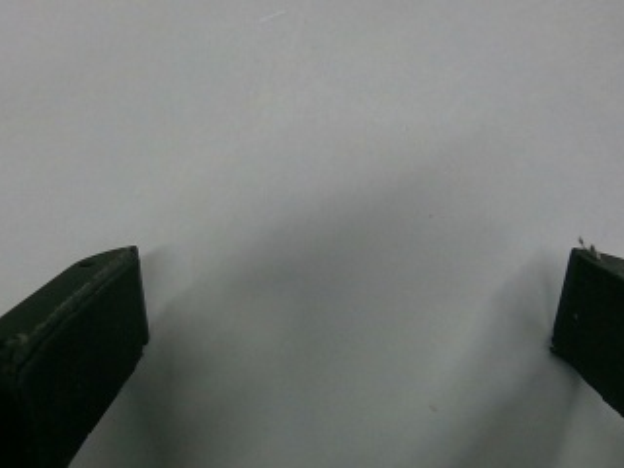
I want to know how far pixel (556, 135) is from pixel (211, 390). Use cm. Leave out the unit.
12.1

How far back from the lens is pixel (621, 392)? Use cm. Leave out the unit.
7.4

How far are pixel (75, 32) and pixel (552, 170) from each other? Use cm. Leave out the unit.
16.3

Is pixel (556, 135) less than 30 cm out from the lens? True or false?
True.

is pixel (110, 73) closer than 7 cm to the camera
True or false?
False.

distance camera pixel (75, 32)
Use cm. Leave out the unit.
14.6

What's the straight distance from pixel (110, 73) over to pixel (525, 229)? Use cm. Leave out the unit.
13.7

